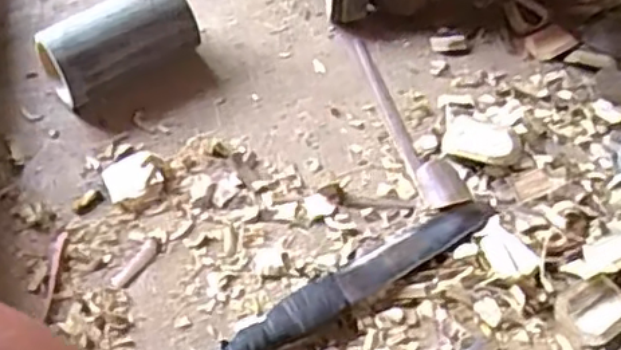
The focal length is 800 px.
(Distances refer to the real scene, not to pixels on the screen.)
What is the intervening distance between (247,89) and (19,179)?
23.1cm

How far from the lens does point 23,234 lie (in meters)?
0.682

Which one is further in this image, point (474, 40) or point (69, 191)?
point (474, 40)

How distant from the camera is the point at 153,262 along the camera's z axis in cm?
66.6

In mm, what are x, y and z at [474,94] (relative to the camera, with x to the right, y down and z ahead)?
(159, -78, 783)

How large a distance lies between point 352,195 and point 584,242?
0.199 metres

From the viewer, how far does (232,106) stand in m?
0.778

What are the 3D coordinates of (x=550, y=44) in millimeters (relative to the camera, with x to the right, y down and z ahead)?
(243, -131, 819)

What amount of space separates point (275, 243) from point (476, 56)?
0.298 metres

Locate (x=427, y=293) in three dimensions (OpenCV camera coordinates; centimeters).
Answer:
(9.4, 9.5, 64.6)

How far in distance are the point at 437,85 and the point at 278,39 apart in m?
0.175

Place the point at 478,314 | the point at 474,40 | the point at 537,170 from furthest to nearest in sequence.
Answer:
the point at 474,40
the point at 537,170
the point at 478,314

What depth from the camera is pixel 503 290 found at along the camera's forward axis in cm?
64.1

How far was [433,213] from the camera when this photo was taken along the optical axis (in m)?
0.688

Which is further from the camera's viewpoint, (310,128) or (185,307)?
(310,128)

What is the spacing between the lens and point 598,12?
0.838m

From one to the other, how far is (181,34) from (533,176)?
1.159 ft

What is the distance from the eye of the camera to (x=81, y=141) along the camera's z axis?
2.485 ft

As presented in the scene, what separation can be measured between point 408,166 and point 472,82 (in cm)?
13.1

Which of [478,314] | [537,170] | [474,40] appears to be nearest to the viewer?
[478,314]

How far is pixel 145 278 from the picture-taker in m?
0.658

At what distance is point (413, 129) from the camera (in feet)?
2.485
